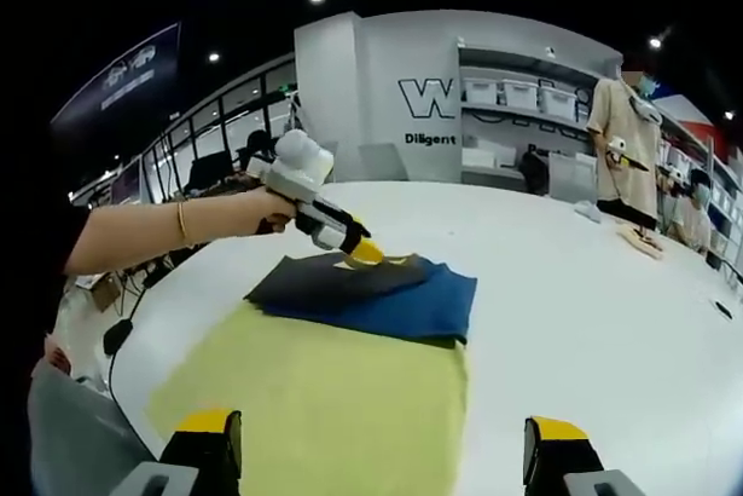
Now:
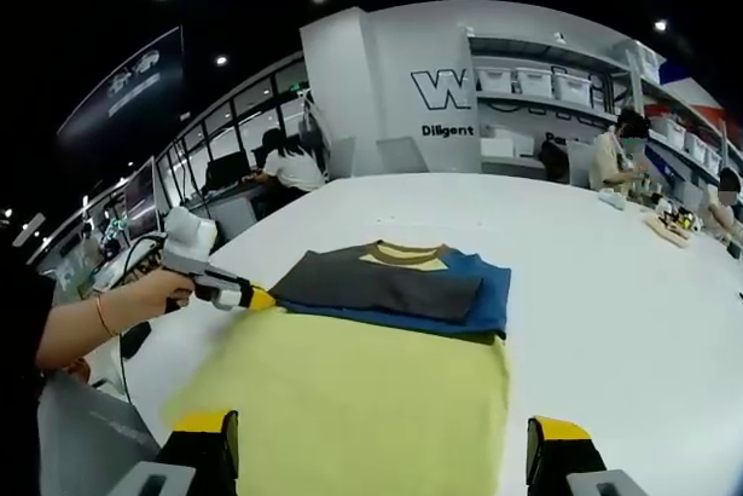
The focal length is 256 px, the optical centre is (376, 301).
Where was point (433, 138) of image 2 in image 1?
[415, 146]
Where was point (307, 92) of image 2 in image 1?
[294, 94]
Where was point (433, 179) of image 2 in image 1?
[411, 187]
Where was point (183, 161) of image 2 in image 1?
[168, 157]
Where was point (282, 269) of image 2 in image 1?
[260, 273]
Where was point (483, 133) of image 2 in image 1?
[466, 143]
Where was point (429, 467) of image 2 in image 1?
[391, 461]
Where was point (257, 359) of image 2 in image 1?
[235, 359]
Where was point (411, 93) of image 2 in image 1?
[397, 101]
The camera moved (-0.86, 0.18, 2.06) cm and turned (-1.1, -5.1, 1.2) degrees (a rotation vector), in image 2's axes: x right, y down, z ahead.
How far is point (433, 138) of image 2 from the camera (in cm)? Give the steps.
In image 1: (415, 146)
Lens distortion: too large to triangulate
Depth by eye ~ 217.4 cm
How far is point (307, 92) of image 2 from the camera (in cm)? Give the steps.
In image 1: (294, 94)
Lens distortion: too large to triangulate
Depth by eye ~ 188.4 cm
